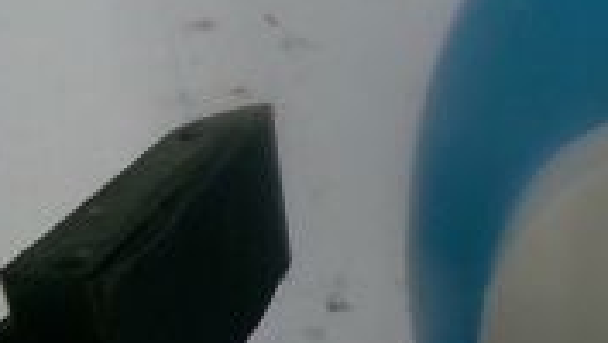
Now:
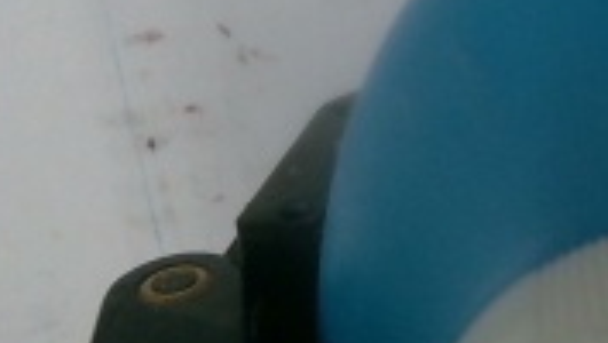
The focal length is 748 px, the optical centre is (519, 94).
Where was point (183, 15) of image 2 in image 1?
[235, 5]
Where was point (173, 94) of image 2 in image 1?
[223, 77]
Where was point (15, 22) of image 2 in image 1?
[83, 9]
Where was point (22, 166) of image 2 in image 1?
[83, 140]
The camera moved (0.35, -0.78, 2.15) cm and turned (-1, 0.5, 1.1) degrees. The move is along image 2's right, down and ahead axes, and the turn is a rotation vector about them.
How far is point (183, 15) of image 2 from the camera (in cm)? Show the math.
In image 1: (235, 5)
Lens distortion: small
With the camera's turn undone = (235, 5) rotated by (1, -0.5, -1.1) degrees = (225, -3)
Shift in x = 225 − 183 = 42 px
Pixels from centre = 225 − 519 = -294 px
Depth = (focal length × move right − pixels from centre × move ahead) ÷ shift = (748 × 0.35 − (-294) × 2.15) ÷ 42 = (261.8 − (-632.1)) ÷ 42 = 893.9 ÷ 42 = 21.3 cm
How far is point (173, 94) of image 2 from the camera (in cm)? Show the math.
In image 1: (223, 77)
Lens distortion: small
With the camera's turn undone = (223, 77) rotated by (1, -0.5, -1.1) degrees = (215, 70)
Shift in x = 215 − 173 = 42 px
Pixels from centre = 215 − 519 = -304 px
Depth = (focal length × move right − pixels from centre × move ahead) ÷ shift = (748 × 0.35 − (-304) × 2.15) ÷ 42 = (261.8 − (-653.6)) ÷ 42 = 915.4 ÷ 42 = 21.8 cm
